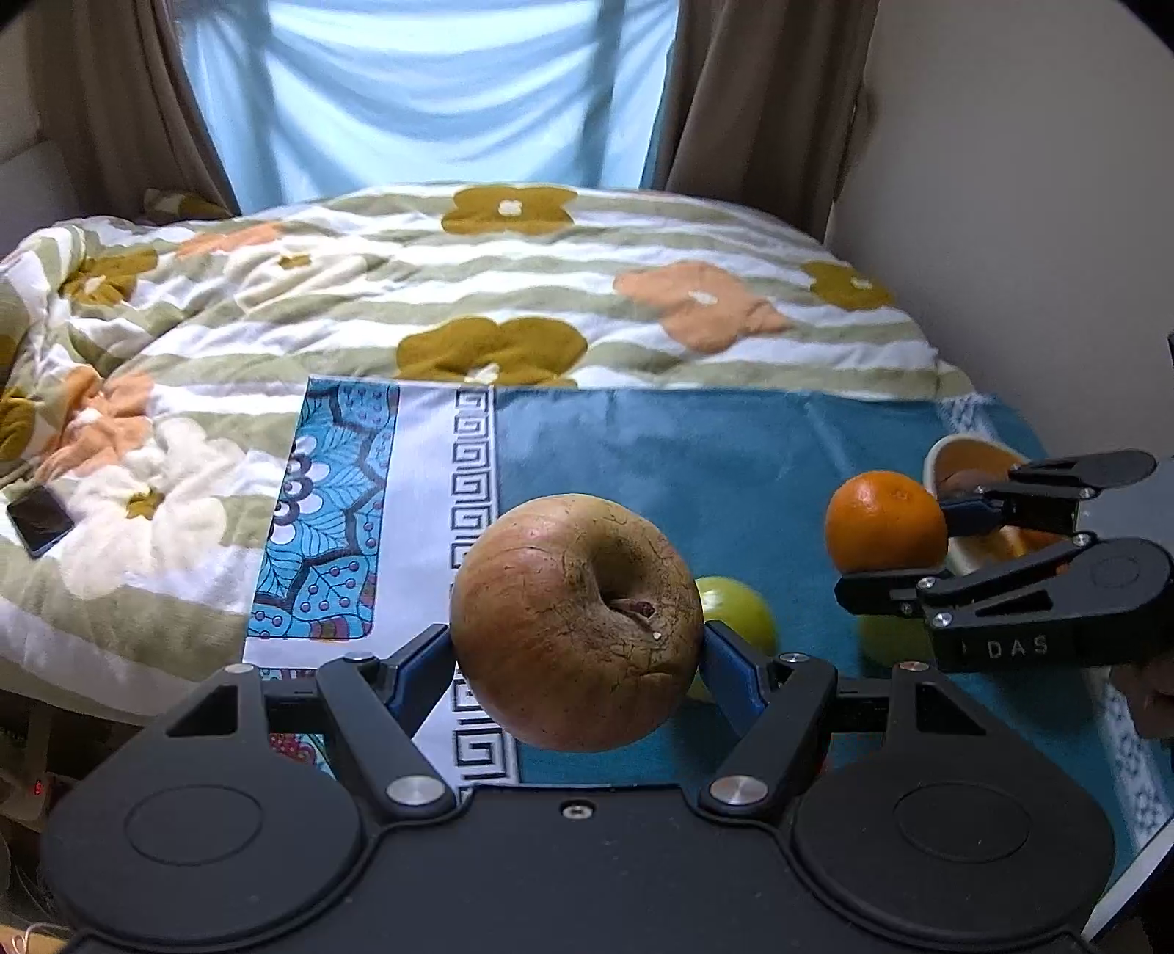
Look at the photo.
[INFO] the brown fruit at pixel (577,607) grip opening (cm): 6
